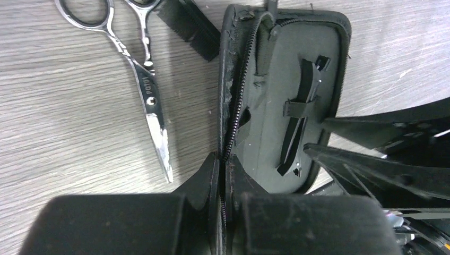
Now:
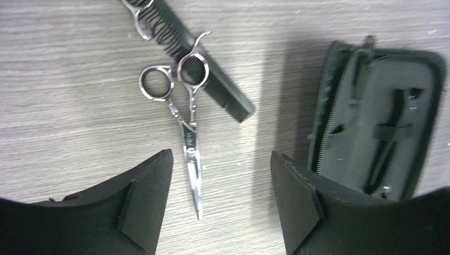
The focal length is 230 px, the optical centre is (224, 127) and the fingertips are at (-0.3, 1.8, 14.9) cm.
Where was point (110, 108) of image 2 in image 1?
[13, 45]
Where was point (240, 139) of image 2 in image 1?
[209, 82]
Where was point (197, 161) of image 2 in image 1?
[159, 114]
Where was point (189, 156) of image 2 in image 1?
[149, 109]
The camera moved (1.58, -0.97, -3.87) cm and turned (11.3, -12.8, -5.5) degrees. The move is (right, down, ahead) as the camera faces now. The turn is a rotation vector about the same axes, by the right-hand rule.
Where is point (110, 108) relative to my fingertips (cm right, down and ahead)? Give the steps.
Match in image 1: (13, 45)
Lens distortion: small
Without the rotation = (13, 45) rotated by (-11.3, 12.8, 5.5) degrees = (105, 88)
Disparity in y = 88 - 108 = -20 px
Pixels from centre = 88 - 127 = -39 px
Depth = (focal length * move down - pixels from centre * move ahead) / disparity = (230 * (-0.97) - (-39) * (-3.87)) / (-20) = (-223.1 - 150.93) / (-20) = -374.03 / (-20) = 18.7 cm
Right of the camera = (x - centre x) * depth / focal length = (110 - 224) * 18.7 / 230 = -9.3 cm
Down from the camera = (y - centre y) * depth / focal length = (108 - 127) * 18.7 / 230 = -1.5 cm
Offset = (right, down, depth) - fingertips = (-9.3, -1.5, 18.7) - (-0.3, 1.8, 14.9) = (-9.0, -3.3, 3.8) cm
If I closed now, would that point be between the fingertips? no
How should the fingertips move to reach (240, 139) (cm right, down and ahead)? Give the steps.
Match in image 1: (209, 82)
Lens distortion: small
Without the rotation = (209, 82) rotated by (-11.3, 12.8, 5.5) degrees = (263, 129)
Disparity in x = 263 - 240 = 23 px
Pixels from centre = 263 - 224 = 39 px
Depth = (focal length * move right - pixels from centre * move ahead) / disparity = (230 * 1.58 - 39 * (-3.87)) / 23 = (363.4 - (-150.93)) / 23 = 514.33 / 23 = 22.4 cm
Right of the camera = (x - centre x) * depth / focal length = (240 - 224) * 22.4 / 230 = 1.6 cm
Down from the camera = (y - centre y) * depth / focal length = (139 - 127) * 22.4 / 230 = 1.2 cm
Offset = (right, down, depth) - fingertips = (1.6, 1.2, 22.4) - (-0.3, 1.8, 14.9) = (1.9, -0.6, 7.5) cm
If I closed now, would that point be between the fingertips? no
